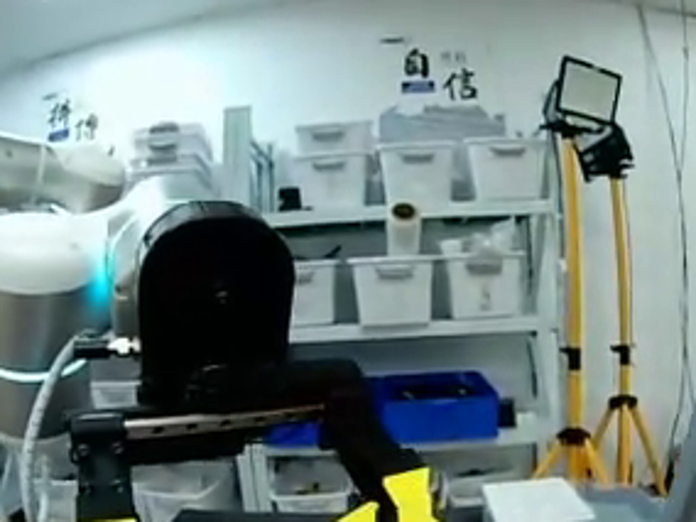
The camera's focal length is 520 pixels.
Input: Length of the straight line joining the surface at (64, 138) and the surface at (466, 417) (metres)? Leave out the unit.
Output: 2.55
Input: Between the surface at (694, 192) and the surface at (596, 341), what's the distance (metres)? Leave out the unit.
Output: 0.99
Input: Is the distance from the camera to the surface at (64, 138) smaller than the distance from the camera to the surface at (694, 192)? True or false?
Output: False.
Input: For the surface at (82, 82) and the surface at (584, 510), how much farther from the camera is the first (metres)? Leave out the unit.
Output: 2.16
